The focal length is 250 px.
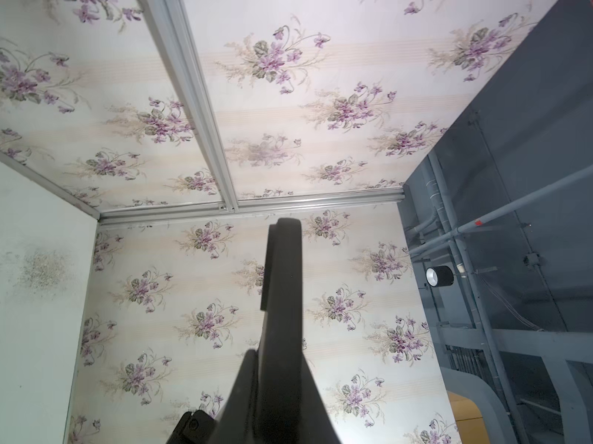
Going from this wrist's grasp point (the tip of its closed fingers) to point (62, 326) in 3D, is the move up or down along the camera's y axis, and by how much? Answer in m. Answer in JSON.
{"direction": "down", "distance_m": 0.173}

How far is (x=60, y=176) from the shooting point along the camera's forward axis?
1.760ft

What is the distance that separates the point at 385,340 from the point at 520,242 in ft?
8.700

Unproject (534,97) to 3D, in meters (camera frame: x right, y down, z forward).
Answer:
(2.083, -1.035, 2.393)

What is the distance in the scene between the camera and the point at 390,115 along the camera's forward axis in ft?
1.884

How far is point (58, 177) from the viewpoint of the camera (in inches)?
21.04

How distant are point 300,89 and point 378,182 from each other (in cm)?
45.7

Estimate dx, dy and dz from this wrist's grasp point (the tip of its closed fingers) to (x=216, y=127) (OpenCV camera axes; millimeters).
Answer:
(-141, -214, 354)

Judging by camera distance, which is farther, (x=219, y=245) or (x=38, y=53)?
(x=219, y=245)

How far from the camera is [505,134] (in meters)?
2.653

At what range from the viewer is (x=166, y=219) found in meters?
0.761

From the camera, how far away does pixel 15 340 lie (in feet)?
1.347

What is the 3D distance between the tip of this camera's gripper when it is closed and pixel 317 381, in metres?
0.701

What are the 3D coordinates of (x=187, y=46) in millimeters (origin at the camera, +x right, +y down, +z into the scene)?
(-134, -201, 291)

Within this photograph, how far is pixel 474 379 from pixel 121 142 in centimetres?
272.2

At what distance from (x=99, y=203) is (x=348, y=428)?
895mm

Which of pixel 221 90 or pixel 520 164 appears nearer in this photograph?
pixel 221 90

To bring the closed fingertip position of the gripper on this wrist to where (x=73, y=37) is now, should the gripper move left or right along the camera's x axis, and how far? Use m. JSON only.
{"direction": "left", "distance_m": 0.301}

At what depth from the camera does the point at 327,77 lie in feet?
1.509

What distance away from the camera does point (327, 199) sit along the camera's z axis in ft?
2.747

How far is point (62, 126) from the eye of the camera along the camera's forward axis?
0.429 meters

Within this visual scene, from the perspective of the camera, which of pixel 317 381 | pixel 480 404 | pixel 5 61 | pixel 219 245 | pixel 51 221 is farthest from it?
pixel 480 404

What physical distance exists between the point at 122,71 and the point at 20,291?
43.0 centimetres

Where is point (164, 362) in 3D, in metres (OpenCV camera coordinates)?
(-0.362, 0.358, 0.655)

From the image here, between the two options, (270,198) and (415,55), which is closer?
(415,55)

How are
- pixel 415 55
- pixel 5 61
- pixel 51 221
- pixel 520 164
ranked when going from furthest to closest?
pixel 520 164 > pixel 51 221 > pixel 415 55 > pixel 5 61

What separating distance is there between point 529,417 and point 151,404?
274.4cm
